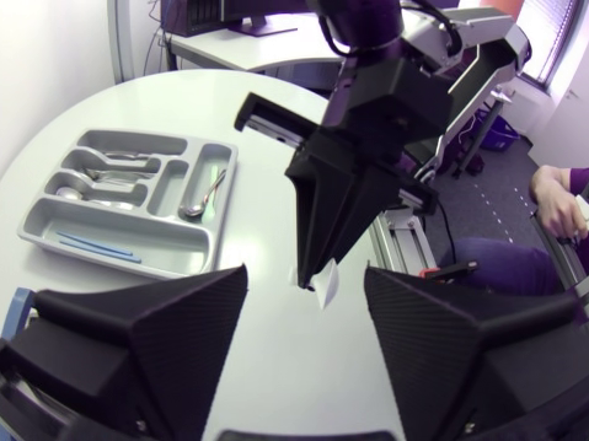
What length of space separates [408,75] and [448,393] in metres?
0.138

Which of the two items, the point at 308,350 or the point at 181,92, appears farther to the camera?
the point at 181,92

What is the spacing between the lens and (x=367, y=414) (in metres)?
0.285

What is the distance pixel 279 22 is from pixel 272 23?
64mm

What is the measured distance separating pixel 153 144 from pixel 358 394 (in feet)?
1.805

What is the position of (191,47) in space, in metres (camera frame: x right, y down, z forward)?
(-0.436, -0.702, 0.929)

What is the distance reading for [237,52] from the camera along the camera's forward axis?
918mm

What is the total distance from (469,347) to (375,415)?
342mm

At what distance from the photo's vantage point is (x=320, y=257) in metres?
0.173

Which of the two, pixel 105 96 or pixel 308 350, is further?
pixel 105 96

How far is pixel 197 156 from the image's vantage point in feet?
1.525

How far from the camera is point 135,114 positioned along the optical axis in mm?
589

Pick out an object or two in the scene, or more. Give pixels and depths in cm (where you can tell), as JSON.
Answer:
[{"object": "white utensil", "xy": [326, 285], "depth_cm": 17.7}, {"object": "organizer", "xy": [37, 226]}]

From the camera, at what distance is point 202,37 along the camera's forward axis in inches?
39.64

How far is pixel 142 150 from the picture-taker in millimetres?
493

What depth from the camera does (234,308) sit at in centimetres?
9.6

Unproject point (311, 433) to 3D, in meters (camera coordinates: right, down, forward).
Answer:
(0.017, 0.260, 0.266)

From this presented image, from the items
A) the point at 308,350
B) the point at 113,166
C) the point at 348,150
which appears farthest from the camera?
the point at 113,166
